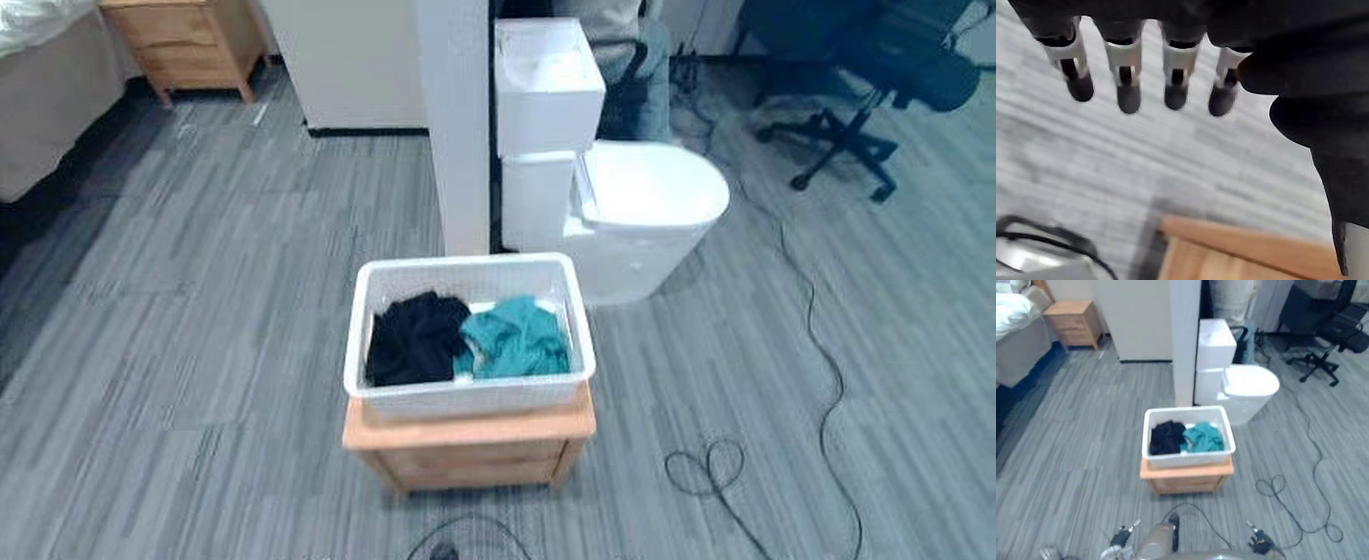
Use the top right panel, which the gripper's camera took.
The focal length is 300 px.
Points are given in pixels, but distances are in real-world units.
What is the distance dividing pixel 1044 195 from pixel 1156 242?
0.808 ft

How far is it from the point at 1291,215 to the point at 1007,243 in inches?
26.34

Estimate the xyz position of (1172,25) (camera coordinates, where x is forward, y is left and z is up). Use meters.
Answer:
(0.086, 0.003, 0.032)

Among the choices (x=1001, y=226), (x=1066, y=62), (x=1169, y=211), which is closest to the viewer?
(x=1066, y=62)

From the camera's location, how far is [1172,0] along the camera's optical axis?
0.073 m

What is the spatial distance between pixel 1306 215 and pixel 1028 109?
0.727m

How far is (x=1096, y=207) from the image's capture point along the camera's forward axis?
0.542 metres

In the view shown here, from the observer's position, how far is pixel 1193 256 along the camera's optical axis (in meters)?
0.399

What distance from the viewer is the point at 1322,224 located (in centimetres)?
83.2

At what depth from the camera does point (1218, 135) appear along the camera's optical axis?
0.706 meters

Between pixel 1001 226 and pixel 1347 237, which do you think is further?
pixel 1001 226

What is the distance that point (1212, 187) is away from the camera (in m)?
0.678

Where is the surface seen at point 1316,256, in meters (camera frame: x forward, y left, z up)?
(0.241, -0.109, -0.096)

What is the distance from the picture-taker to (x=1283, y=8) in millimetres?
55

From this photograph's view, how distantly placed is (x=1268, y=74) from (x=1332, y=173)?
2.5 centimetres

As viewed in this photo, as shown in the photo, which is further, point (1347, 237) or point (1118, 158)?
point (1118, 158)

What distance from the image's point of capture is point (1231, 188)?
0.702m

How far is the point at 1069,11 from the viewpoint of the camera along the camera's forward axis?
83 millimetres

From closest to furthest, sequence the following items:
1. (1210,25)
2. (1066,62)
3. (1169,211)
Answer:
(1210,25), (1066,62), (1169,211)

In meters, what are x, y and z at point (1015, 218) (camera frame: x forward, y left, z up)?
(0.473, 0.292, -0.137)

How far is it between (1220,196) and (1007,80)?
49.9 centimetres

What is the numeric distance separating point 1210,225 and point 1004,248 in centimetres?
35.4

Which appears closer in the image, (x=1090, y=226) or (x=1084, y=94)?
(x=1084, y=94)
